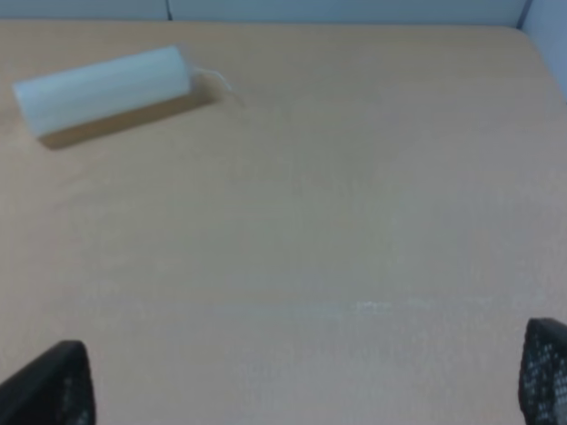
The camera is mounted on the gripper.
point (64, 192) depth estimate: 45.9 cm
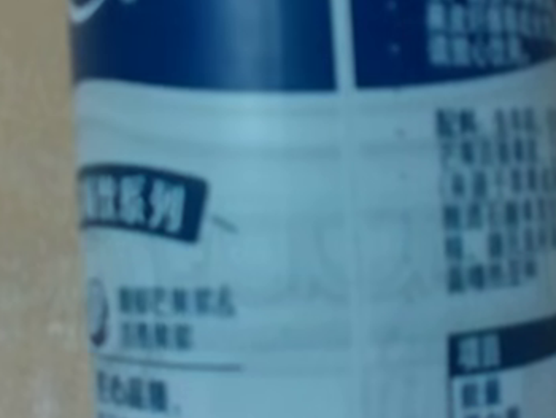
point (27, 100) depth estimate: 14.3 cm
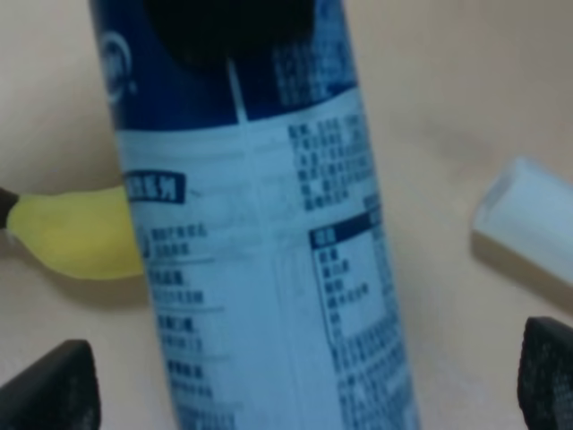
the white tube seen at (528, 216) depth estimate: 28.8 cm
